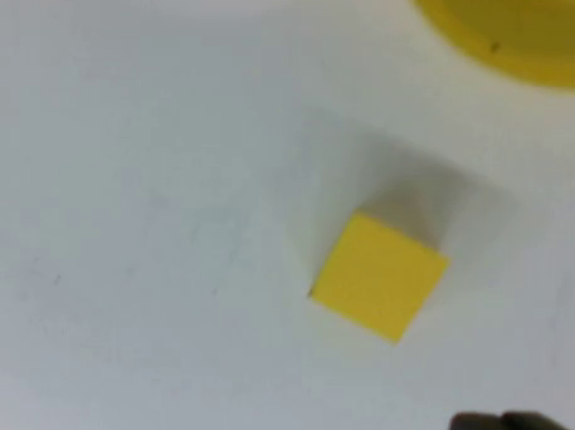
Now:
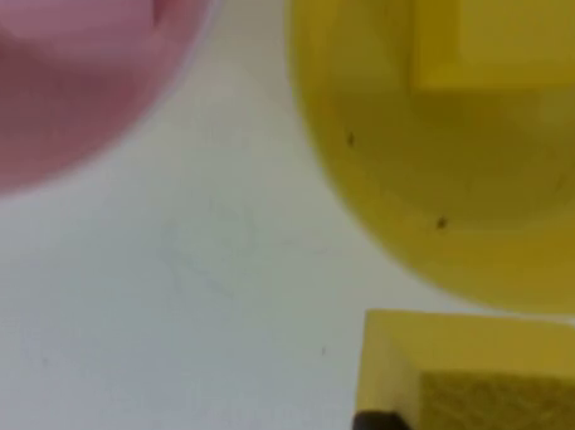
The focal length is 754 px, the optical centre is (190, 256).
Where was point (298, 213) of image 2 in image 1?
[379, 14]
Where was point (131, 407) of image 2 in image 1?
[227, 140]
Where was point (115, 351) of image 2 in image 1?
[223, 96]
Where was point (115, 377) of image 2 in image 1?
[220, 115]
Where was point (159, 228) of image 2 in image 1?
[273, 9]
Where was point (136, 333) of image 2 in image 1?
[241, 86]
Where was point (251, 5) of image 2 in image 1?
out of view
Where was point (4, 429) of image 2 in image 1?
[138, 137]
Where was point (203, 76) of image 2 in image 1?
out of view
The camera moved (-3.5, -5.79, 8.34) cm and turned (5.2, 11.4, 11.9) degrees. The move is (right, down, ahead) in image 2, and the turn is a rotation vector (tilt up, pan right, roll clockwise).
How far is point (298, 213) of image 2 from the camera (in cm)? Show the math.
Same point in image 1: (379, 14)
Lens distortion: small
Corrected for the turn = (379, 14) rotated by (-5.2, -11.4, -11.9) degrees = (179, 75)
Parallax in y = 75 - 213 = -138 px
Pixels from centre = 75 - 256 = -181 px
Depth = (focal length × move down - pixels from centre × move ahead) / parallax = (754 × (-5.79) - (-181) × 8.34) / (-138) = (-4365.66 - (-1509.54)) / (-138) = -2856.12 / (-138) = 20.7 cm
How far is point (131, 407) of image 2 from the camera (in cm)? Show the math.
Same point in image 1: (227, 140)
Lens distortion: small
Corrected for the turn = (227, 140) rotated by (-5.2, -11.4, -11.9) degrees = (60, 218)
Parallax in y = 218 - 407 = -189 px
Pixels from centre = 218 - 256 = -38 px
Depth = (focal length × move down - pixels from centre × move ahead) / parallax = (754 × (-5.79) - (-38) × 8.34) / (-189) = (-4365.66 - (-316.92)) / (-189) = -4048.74 / (-189) = 21.4 cm
